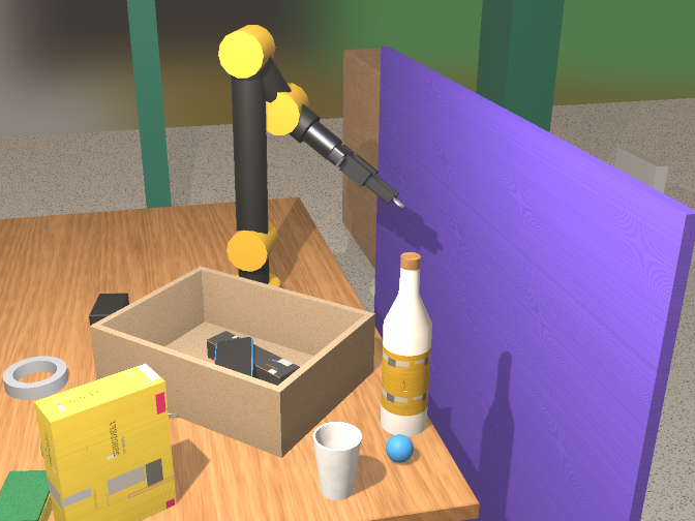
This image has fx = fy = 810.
### Of the box at (109, 448) and the surface at (411, 288), which has the smaller depth?
Options: the surface at (411, 288) | the box at (109, 448)
the box at (109, 448)

### What's the distance to the surface at (190, 394) from the camera position?
Options: 1.32 m | 1.89 m | 2.70 m | 3.85 m
1.32 m

### Kindly provide the distance between the ball at (399, 448) and the surface at (682, 448).
Options: 2.70 m | 1.42 m
1.42 m

### Where along the depth axis is the bottle at (406, 356), counting from the camera?
Options: 1.26 m | 0.33 m | 0.64 m | 2.45 m
1.26 m

### For the log: distance between the box at (109, 448) and the bottle at (406, 356)?
Options: 0.46 m | 0.24 m
0.46 m

### So how far is the surface at (303, 247) from the surface at (190, 394)?
Options: 0.25 m | 0.44 m | 0.78 m
0.78 m

### Depth of the ball at (399, 448) from the viewer?
Options: 1.23 m | 2.13 m
1.23 m

### Tell me which of the surface at (104, 498) and the surface at (417, 416) sits nearer to the lens.
Options: the surface at (417, 416) | the surface at (104, 498)
the surface at (104, 498)

